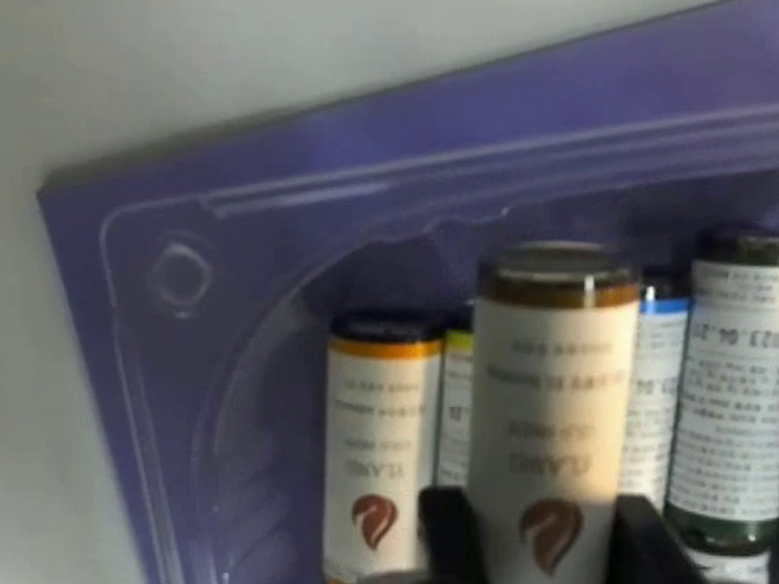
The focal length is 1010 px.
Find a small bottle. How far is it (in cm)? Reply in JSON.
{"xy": [552, 414], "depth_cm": 16.2}
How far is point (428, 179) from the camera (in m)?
0.220
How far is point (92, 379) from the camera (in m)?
0.244
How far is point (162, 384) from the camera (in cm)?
24.1
